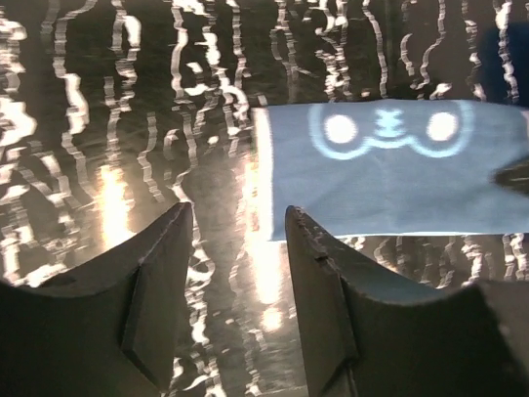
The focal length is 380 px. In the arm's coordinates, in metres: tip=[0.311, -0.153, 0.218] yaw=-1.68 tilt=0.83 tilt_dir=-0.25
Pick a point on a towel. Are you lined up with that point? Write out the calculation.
Towel: pixel (380, 167)
Going straight down, the gripper lands at: (207, 176)
Offset right in the picture ≈ 0.161 m
Offset up in the picture ≈ 0.010 m
Picture right, in the arm's axes = (cos(yaw), sin(yaw)) = (cos(-1.68), sin(-1.68)) = (-0.109, -0.994)
Picture up, in the arm's axes = (-sin(yaw), cos(yaw)) = (0.994, -0.109)
Move = offset right · picture right + offset up · picture up = 0.161 · (-0.109, -0.994) + 0.010 · (0.994, -0.109) = (-0.008, -0.161) m
Target = tip + move = (0.311, -0.153) + (-0.008, -0.161) = (0.303, -0.314) m
Distance to move = √((-0.008)² + (-0.161)²) = 0.161 m
Lined up (within 0.02 m)? 0.161 ≥ 0.02, so no
